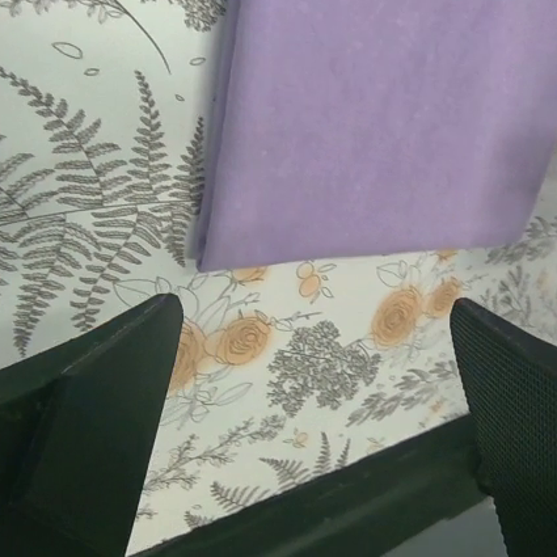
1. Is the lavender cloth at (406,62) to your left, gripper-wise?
no
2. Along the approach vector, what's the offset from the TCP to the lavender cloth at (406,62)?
around 0.140m
